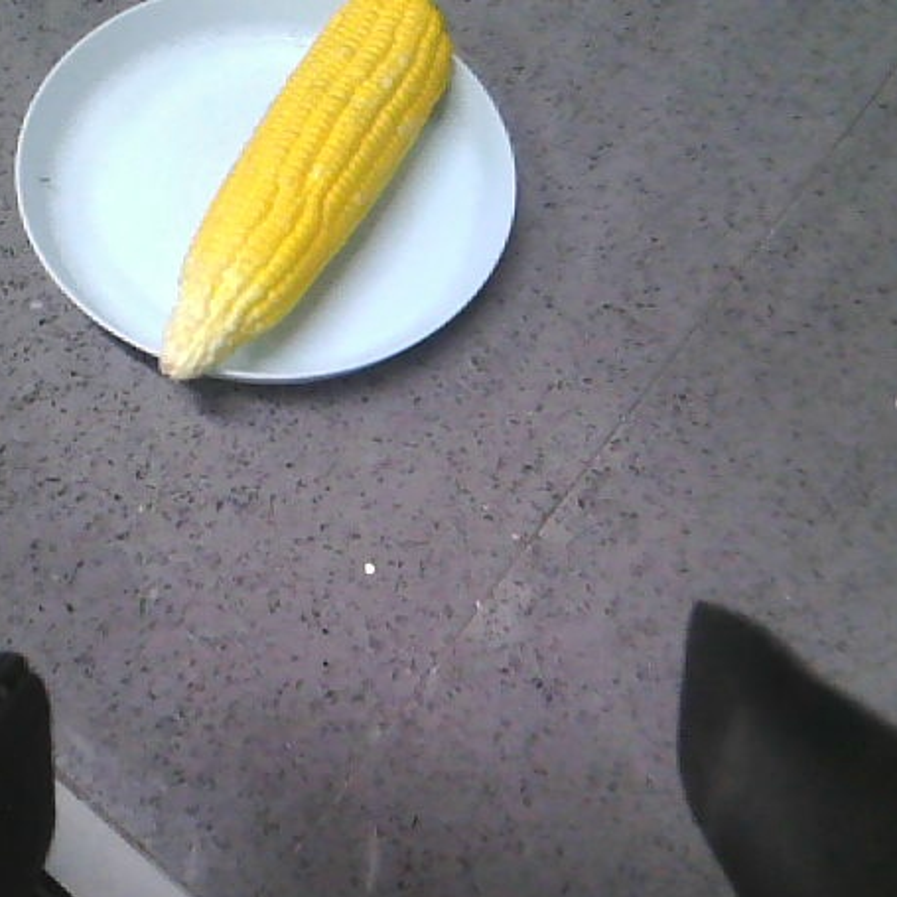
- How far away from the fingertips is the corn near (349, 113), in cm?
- 27.5cm
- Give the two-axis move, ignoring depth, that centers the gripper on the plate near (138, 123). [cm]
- 9.1cm left / 5.7cm up
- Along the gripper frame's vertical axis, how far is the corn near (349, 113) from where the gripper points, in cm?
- 6.2cm up
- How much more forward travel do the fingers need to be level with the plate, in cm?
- 31.2cm
